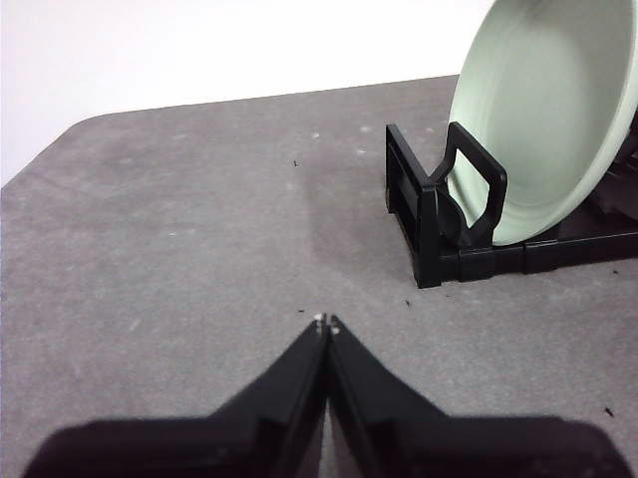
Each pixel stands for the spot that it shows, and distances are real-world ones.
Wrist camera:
Between point (472, 119) and point (295, 199), the distance is 0.18 m.
Between point (288, 60) and point (88, 217), the distance is 0.42 m.
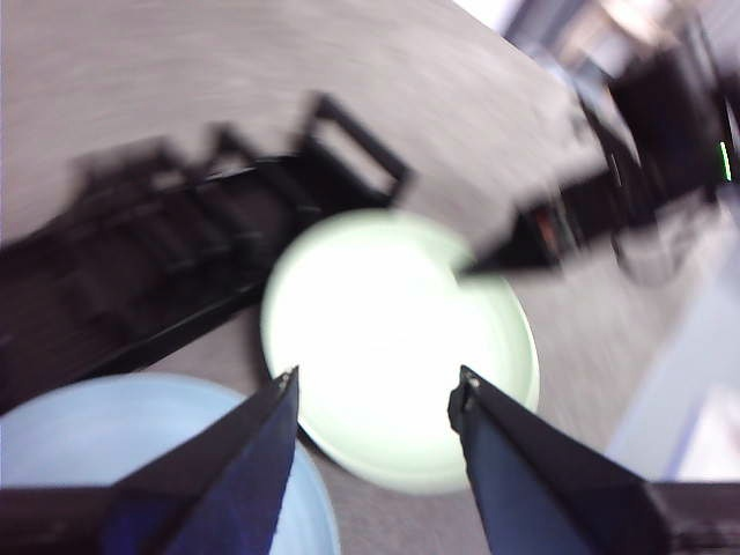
Between point (242, 65) and point (147, 128), the distance is 0.17 m.
Between point (497, 109) and point (474, 59), the distance is 0.14 m.
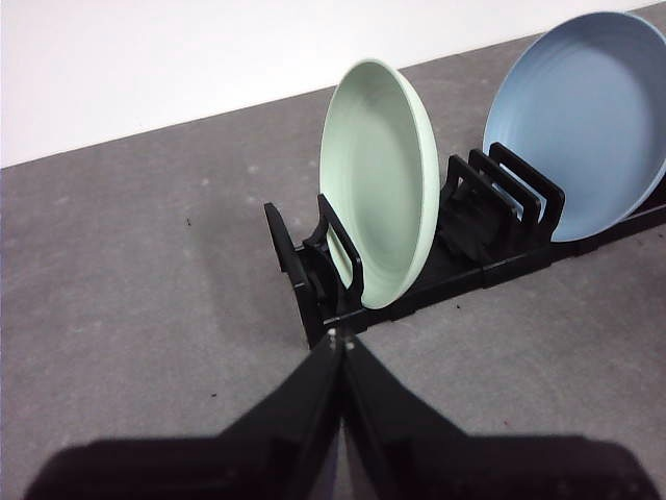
Between point (322, 420) and point (631, 174), the distance is 0.41 m.
Between point (567, 296) and point (393, 404), the distance is 0.37 m.
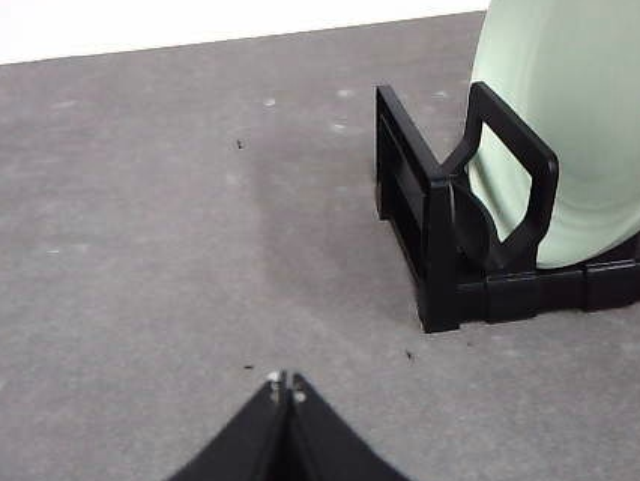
Between point (38, 402) and point (215, 20), the distance is 0.54 m.
Between point (236, 71) and point (579, 358), the distance is 0.46 m.
